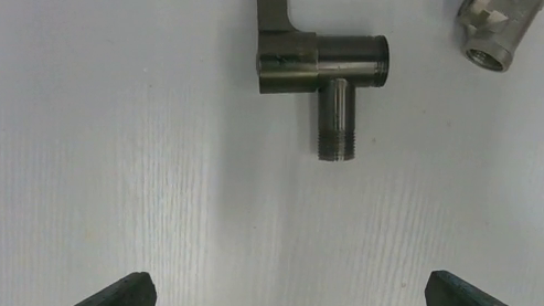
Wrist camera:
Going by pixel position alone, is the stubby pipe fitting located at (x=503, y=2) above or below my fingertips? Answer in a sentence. In the frame, the stubby pipe fitting located at (x=503, y=2) is above the fingertips.
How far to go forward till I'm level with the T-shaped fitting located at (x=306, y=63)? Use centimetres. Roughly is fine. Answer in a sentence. Along the gripper's pointing direction, the T-shaped fitting located at (x=306, y=63) lies ahead of the fingertips by 13 cm.
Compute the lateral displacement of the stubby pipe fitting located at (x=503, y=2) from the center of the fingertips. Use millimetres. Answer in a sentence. The side-to-side move that centers the gripper on the stubby pipe fitting located at (x=503, y=2) is 104 mm to the right.
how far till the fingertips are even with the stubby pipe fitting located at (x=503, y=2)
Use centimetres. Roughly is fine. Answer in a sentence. The forward distance from the fingertips along the tool axis to the stubby pipe fitting located at (x=503, y=2) is 15 cm.
